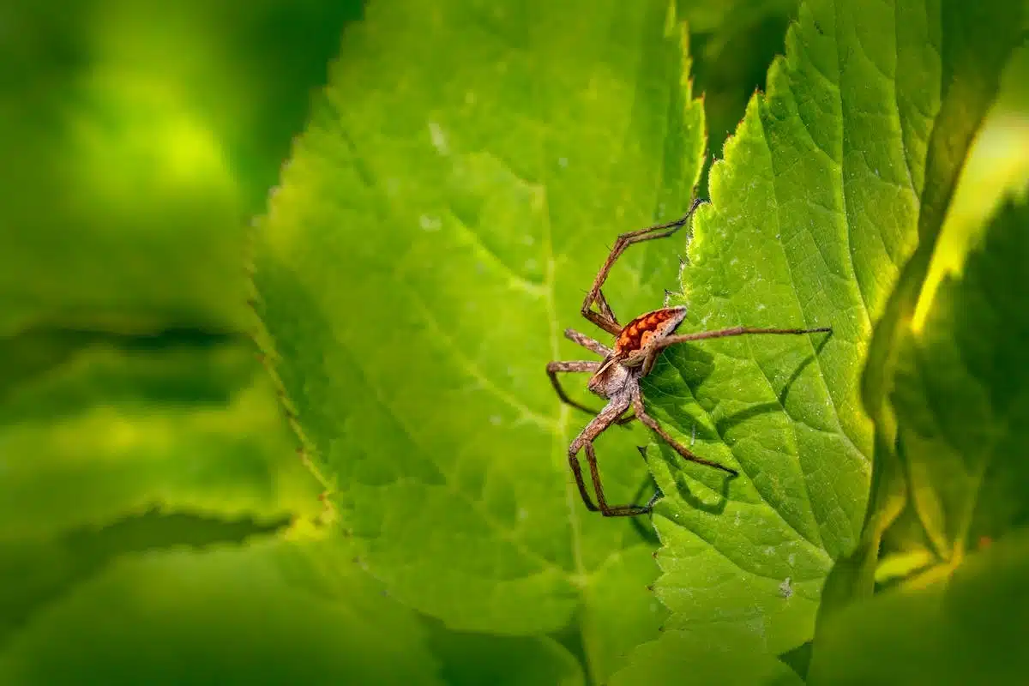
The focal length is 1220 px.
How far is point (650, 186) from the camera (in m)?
0.104
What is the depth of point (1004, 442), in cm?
8.7
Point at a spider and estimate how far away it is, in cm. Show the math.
Location: (633, 370)
Opposite edges: (590, 508), (698, 200)
Apparent size = sqrt((698 - 590)^2 + (508 - 200)^2) = 326 px
Physical size ≈ 3.2 cm
Depth = focal length * physical size / apparent size = 1220 * 3.2 / 326 = 12.0 cm
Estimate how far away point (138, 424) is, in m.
0.155
